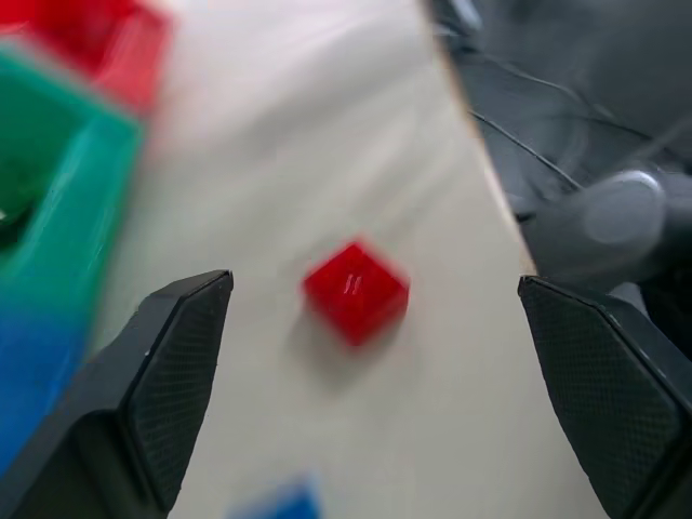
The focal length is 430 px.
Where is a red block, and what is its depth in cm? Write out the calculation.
Position in the image: (354, 291)
Endpoints: (330, 260), (387, 325)
Apparent span = √((387 − 330)² + (325 − 260)²) = 86 px
True span ≈ 3.7 cm
Distance = focal length × true span ÷ apparent span = 430 × 3.7 ÷ 86 = 18.5 cm
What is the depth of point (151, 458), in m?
0.06
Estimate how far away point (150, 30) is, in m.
0.28
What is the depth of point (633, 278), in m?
0.36
